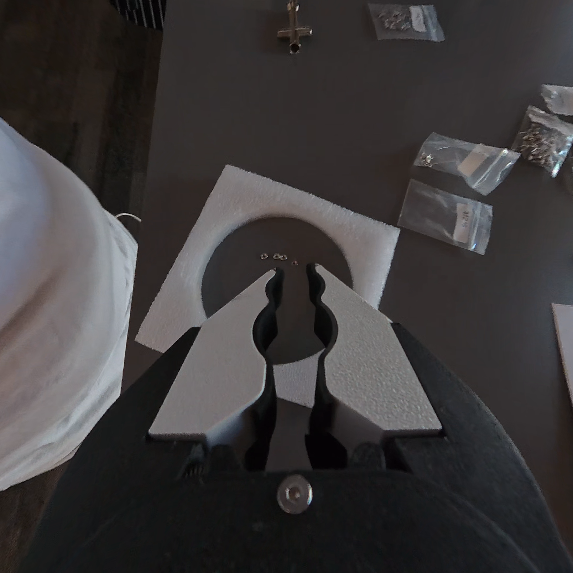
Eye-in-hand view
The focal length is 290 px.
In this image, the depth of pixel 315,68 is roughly 9.0 in.
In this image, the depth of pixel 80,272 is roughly 8.5 in.
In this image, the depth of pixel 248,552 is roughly 1.7 in.
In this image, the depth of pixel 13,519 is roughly 38.8 in.
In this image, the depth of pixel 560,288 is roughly 7.4 in.
